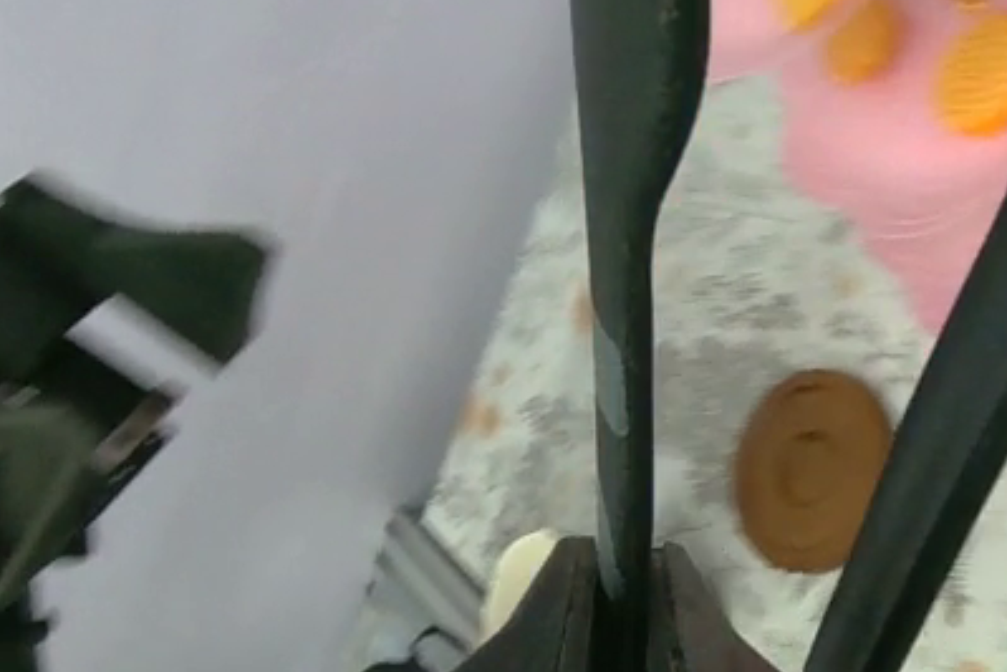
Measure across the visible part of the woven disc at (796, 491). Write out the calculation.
True size ≈ 10.6 cm
Endpoints: (770, 562), (840, 375)
Apparent size = √((840 - 770)² + (562 - 375)²) = 200 px
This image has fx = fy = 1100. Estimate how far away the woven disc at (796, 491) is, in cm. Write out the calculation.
Depth = focal length · true size / apparent size = 1100 · 10.6 / 200 = 58.3 cm
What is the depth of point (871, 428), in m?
0.555
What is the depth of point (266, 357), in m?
0.843
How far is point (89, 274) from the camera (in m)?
0.391
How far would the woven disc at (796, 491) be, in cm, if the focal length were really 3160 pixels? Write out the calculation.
Depth = focal length · true size / apparent size = 3160 · 10.6 / 200 = 167.5 cm
